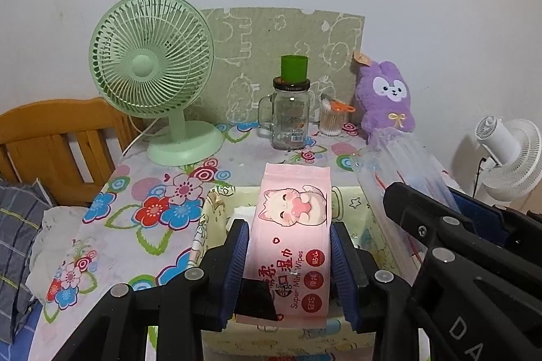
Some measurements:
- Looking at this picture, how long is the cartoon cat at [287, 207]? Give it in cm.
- 3 cm
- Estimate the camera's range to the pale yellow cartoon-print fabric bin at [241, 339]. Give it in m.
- 0.14 m
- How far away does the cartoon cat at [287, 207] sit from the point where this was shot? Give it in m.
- 0.13 m
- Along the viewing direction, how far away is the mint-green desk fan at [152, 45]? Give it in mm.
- 302 mm
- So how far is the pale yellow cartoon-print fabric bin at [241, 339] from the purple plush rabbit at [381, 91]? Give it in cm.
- 53 cm
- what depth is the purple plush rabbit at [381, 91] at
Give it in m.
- 0.52 m
